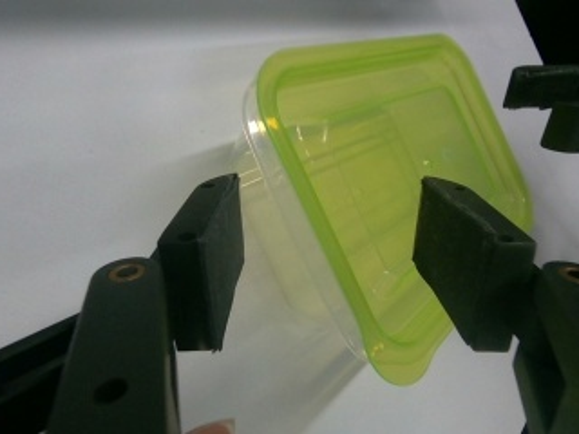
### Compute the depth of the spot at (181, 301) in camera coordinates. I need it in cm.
6.9 cm

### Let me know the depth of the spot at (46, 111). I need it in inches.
5.0 in

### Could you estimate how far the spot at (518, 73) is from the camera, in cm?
22.3 cm

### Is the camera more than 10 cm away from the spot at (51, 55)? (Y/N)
Y

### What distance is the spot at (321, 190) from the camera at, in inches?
7.4 in

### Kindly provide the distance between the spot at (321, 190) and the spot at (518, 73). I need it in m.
0.143 m

